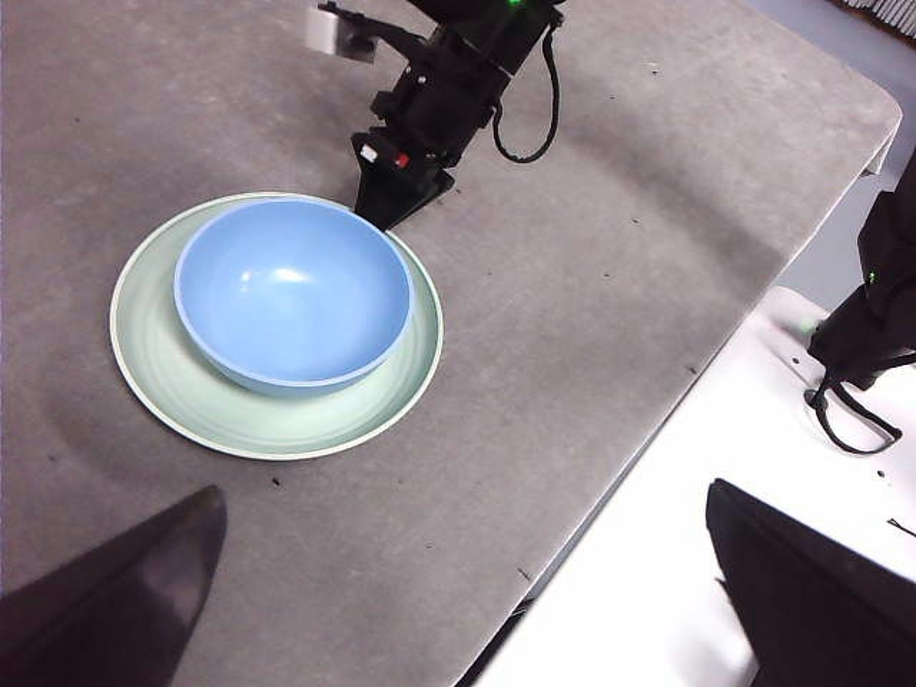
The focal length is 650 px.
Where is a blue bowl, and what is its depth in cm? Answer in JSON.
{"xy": [294, 292], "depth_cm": 45.9}
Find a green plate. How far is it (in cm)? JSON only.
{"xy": [218, 414], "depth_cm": 39.9}
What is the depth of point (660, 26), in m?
0.825
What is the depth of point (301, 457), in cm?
38.4
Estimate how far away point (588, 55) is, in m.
0.748
